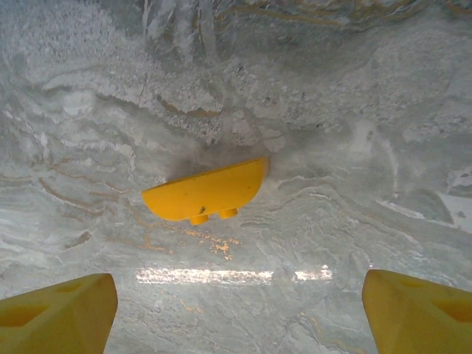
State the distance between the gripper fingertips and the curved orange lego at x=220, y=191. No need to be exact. 2 inches
